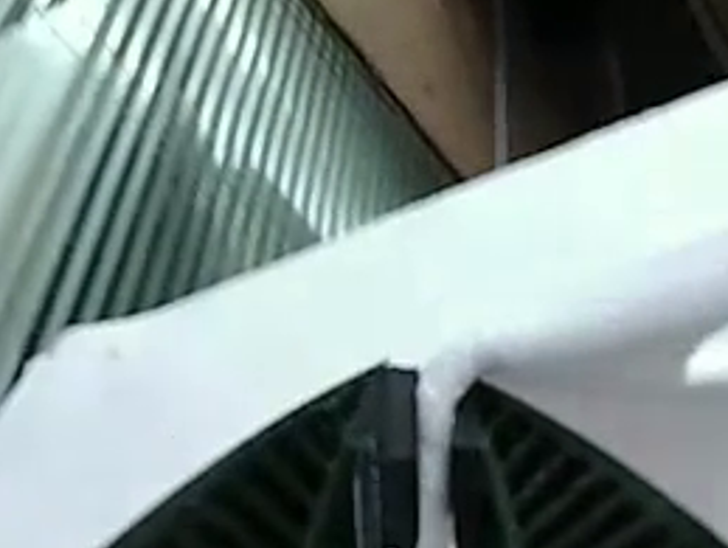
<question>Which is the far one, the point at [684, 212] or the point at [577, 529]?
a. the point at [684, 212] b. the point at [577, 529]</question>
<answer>a. the point at [684, 212]</answer>
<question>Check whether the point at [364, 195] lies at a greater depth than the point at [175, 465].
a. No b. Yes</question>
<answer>b. Yes</answer>
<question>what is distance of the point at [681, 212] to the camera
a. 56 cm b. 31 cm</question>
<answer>a. 56 cm</answer>
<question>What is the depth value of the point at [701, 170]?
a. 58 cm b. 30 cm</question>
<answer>a. 58 cm</answer>
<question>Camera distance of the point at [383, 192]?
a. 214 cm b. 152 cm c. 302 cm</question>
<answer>b. 152 cm</answer>
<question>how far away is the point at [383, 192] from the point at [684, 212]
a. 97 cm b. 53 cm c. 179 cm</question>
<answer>a. 97 cm</answer>
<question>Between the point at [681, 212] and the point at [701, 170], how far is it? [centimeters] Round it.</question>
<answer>3 cm</answer>
